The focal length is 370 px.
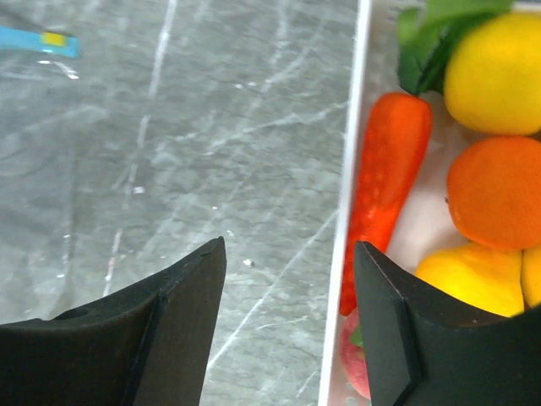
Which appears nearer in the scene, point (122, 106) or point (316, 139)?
point (316, 139)

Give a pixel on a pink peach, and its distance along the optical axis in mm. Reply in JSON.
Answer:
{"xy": [354, 364], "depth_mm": 248}

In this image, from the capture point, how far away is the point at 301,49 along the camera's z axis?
0.285 m

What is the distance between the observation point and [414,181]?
252mm

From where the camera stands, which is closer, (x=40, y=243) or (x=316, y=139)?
(x=316, y=139)

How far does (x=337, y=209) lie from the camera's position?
0.968 ft

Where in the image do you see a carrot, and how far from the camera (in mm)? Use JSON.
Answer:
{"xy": [387, 170], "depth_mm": 244}

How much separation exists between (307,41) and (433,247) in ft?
0.627

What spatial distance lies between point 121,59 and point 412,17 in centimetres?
23.0

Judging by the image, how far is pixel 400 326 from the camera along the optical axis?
0.074 metres

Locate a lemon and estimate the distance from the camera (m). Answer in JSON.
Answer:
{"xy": [510, 71], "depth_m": 0.199}

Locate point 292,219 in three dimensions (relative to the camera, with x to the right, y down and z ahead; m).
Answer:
(0.018, 0.014, 0.303)

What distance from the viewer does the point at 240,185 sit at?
0.307 m

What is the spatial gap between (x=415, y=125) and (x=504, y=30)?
73mm

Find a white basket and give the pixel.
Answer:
[352, 170]

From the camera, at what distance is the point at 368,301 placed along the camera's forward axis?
0.110 m

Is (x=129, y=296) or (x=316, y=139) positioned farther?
(x=316, y=139)

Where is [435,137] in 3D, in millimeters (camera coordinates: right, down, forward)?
(128, -51, 273)

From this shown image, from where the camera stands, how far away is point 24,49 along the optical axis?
0.325 m

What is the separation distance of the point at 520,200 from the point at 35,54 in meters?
0.386

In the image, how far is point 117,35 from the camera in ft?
1.014
